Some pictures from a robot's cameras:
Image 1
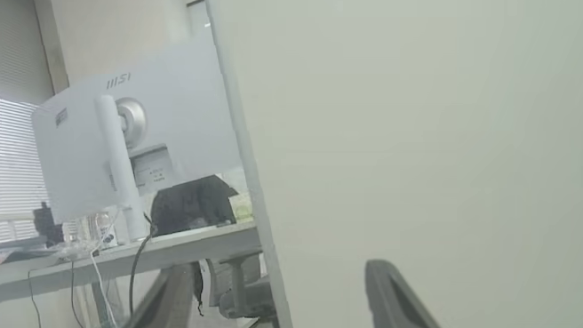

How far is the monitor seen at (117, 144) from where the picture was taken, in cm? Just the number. 113.2
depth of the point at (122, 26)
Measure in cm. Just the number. 326.2
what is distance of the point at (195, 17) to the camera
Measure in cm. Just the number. 330.0
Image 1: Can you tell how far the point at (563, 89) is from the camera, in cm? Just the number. 78.3
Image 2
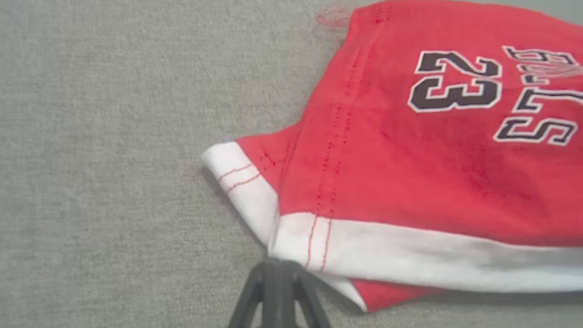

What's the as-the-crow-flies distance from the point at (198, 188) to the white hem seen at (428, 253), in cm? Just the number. 8.6
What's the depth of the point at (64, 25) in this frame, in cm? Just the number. 19.9
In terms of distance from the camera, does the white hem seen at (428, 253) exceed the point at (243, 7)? no
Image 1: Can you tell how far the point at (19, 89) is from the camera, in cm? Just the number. 317.8
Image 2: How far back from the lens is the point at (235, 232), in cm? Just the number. 15.4
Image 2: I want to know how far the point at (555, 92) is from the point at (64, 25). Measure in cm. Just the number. 19.9
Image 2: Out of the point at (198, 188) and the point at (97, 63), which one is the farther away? point at (97, 63)
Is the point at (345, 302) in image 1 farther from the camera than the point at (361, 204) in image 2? yes
